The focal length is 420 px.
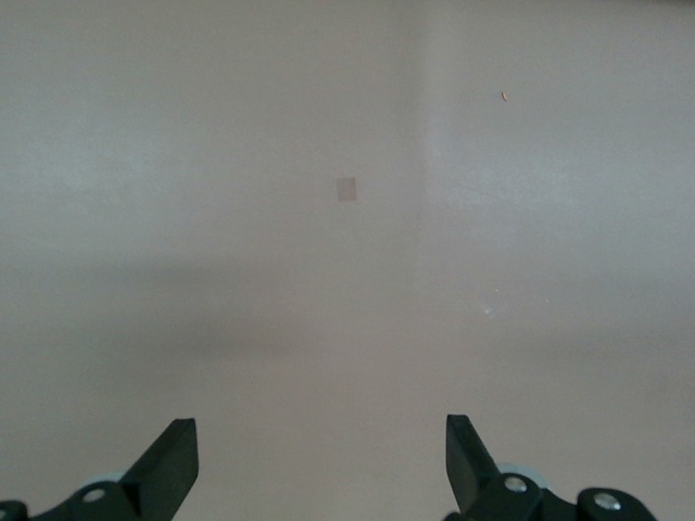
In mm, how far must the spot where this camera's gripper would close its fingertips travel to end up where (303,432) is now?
451

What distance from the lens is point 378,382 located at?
1.881 feet

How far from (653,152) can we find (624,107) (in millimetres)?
70

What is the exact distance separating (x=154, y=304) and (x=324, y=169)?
284mm

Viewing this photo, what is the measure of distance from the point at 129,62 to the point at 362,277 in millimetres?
394

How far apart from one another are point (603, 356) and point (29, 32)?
0.847 meters

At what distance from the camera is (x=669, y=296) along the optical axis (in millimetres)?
570

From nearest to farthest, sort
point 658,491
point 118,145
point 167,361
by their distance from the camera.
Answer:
point 118,145 → point 167,361 → point 658,491

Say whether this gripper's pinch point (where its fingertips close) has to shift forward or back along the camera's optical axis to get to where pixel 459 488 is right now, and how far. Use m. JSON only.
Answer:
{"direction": "back", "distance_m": 0.035}

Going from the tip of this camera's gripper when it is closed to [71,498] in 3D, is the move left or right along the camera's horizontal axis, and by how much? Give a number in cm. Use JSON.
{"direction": "left", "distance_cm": 5.7}

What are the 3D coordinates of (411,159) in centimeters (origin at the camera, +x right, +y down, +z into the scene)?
(7.7, -13.6, 53.8)

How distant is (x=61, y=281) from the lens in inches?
21.45

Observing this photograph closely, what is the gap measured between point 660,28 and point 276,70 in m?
0.488

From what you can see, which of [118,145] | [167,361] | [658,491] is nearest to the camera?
[118,145]

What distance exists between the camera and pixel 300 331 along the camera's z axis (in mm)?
562

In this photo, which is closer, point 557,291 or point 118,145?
point 118,145

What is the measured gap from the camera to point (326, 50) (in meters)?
0.520

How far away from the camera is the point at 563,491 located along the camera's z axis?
0.600 m

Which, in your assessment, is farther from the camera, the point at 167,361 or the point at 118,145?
the point at 167,361

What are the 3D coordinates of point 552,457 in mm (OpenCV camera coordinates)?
(286, 274, 593)

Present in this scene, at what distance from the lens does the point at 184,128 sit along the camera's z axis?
526mm

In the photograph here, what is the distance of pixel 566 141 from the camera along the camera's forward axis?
1.777ft

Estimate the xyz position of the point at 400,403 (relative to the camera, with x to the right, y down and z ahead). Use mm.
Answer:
(68, 190, 578)

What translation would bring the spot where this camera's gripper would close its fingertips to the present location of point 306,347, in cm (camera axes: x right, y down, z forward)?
(-4.9, 4.9, 40.0)

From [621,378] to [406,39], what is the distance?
0.540 m

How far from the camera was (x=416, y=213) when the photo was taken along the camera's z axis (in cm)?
54.7

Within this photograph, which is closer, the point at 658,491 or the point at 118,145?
the point at 118,145
